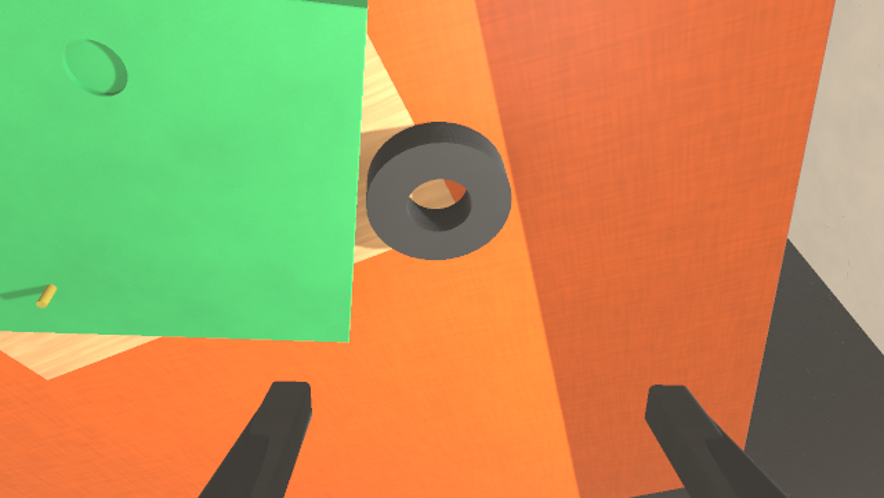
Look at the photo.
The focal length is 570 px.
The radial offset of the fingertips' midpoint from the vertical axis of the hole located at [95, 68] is 128 mm.
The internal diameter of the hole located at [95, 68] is 22 mm.
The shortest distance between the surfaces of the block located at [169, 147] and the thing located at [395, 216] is 4 mm.
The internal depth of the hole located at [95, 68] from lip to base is 3 mm.
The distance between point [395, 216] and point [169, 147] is 104 mm.
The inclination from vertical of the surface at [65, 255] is 90°.
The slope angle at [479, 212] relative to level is 1°.
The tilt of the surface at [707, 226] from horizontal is 0°.
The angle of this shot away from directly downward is 42°.
